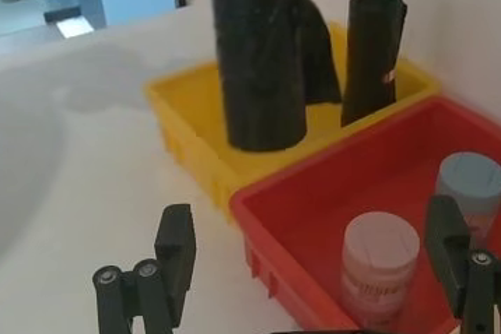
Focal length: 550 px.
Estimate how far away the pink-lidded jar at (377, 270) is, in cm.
35.4
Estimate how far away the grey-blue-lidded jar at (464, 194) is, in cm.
39.1
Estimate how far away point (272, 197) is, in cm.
42.9
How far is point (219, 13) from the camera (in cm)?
27.5
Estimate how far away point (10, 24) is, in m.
2.283
